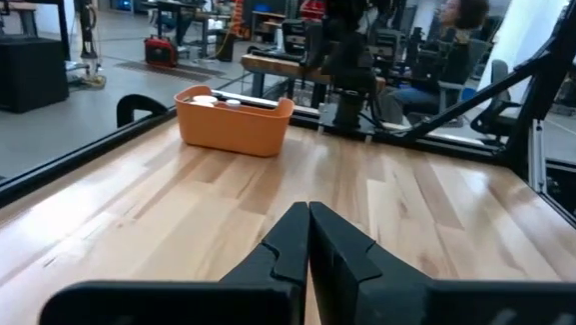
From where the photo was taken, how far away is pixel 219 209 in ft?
1.32

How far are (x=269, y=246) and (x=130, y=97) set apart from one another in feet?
2.12

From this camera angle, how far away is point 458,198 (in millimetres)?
524

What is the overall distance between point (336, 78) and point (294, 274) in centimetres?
66.6

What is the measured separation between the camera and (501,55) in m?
4.08

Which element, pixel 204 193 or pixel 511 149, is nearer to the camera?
pixel 204 193

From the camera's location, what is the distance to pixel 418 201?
49.4cm

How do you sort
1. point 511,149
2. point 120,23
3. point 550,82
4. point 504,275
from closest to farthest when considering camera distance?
point 504,275 < point 550,82 < point 511,149 < point 120,23

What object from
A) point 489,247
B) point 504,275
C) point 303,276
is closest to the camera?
point 303,276

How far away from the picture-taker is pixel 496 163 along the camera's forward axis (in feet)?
2.26

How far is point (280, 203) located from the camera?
43.4cm

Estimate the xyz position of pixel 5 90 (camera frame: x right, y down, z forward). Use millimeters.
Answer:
(-2285, -581, 2553)

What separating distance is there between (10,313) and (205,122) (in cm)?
35.2

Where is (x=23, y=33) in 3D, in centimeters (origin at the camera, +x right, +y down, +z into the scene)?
(-260.7, -126.8, 311.2)

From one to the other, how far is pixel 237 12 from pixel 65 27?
256.5cm

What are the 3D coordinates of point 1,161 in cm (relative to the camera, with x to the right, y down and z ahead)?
(-177.5, -0.6, 195.6)

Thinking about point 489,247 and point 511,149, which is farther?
point 511,149

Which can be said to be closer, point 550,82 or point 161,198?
point 161,198

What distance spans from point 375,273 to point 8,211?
42.1cm

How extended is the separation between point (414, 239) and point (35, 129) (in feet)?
9.61

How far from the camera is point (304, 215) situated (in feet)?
0.30

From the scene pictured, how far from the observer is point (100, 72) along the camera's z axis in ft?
13.25

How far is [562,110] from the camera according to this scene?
15.202 ft
